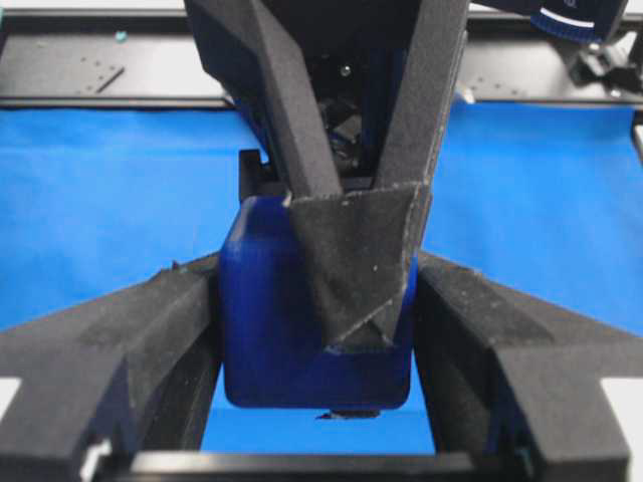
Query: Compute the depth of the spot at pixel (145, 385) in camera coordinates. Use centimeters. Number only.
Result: 9.7
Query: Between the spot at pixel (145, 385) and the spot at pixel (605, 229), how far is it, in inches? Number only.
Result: 21.5
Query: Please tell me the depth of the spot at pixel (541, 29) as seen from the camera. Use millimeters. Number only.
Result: 758
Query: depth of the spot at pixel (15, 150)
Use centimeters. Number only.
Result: 62.5
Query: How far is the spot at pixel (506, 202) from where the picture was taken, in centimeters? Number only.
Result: 58.2
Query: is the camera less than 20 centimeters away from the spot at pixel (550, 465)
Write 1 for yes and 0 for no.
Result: 1
